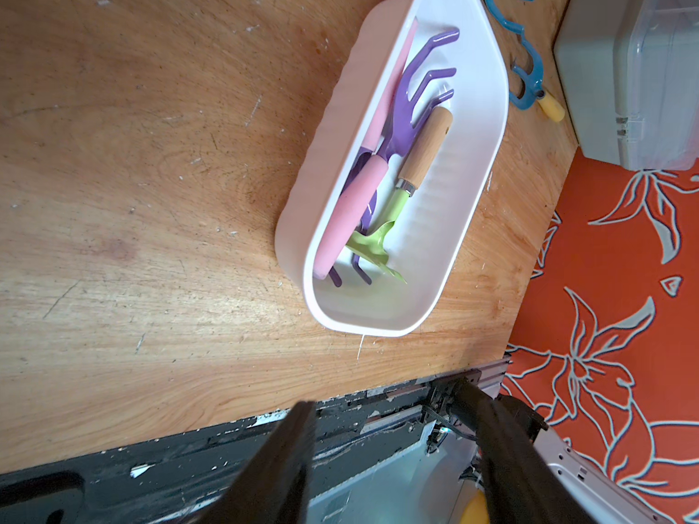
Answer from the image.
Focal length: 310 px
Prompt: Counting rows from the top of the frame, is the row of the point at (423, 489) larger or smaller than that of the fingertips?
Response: The row number is larger for the point at (423, 489).

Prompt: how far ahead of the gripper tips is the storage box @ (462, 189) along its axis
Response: Something like 9.3 inches.

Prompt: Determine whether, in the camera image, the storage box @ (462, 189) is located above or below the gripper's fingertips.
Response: In the camera image, the storage box @ (462, 189) is above the gripper's fingertips.

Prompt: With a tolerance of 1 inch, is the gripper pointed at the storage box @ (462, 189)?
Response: No

